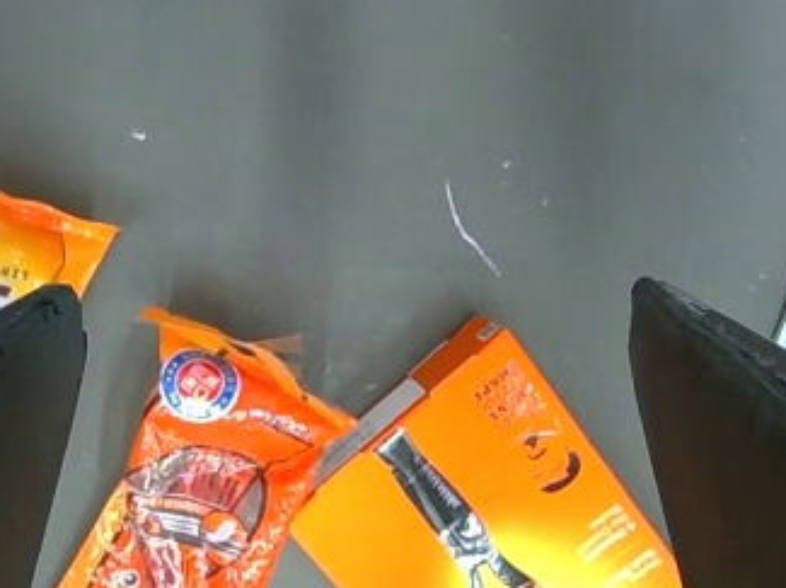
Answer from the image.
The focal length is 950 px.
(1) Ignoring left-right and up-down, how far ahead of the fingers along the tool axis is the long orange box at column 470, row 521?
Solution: Along where the gripper points, the separation between its tips and the long orange box at column 470, row 521 is 1.6 inches.
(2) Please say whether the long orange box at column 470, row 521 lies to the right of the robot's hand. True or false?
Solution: true
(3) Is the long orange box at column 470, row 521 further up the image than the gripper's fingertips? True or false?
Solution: False.
